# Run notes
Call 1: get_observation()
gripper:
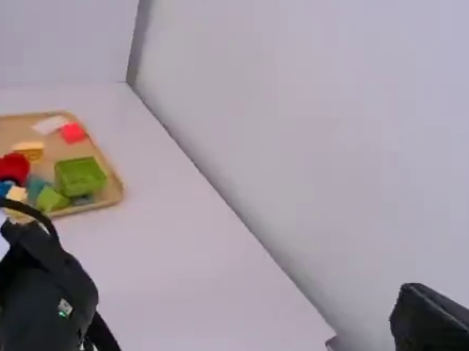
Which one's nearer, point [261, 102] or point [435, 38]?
point [435, 38]
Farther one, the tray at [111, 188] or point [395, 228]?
tray at [111, 188]
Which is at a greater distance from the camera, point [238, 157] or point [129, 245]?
point [238, 157]
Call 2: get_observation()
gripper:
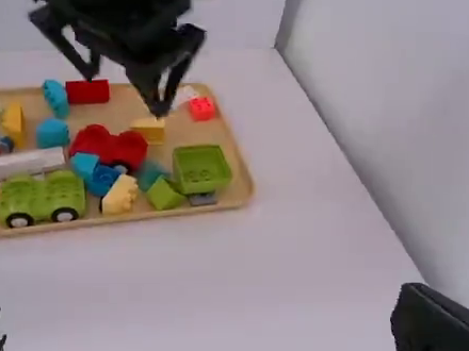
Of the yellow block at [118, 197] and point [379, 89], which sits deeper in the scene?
point [379, 89]
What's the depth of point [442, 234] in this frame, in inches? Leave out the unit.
20.5
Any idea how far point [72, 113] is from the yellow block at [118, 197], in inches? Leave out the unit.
7.8
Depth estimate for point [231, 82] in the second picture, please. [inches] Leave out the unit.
29.0
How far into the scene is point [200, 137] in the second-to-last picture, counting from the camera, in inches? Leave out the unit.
32.5
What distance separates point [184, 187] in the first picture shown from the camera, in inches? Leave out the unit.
29.3
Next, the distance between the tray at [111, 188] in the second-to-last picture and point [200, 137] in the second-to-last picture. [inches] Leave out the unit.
8.9
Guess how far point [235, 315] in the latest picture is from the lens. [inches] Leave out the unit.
17.3
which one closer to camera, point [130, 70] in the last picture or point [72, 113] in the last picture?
point [130, 70] in the last picture
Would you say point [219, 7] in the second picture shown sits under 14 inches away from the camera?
no
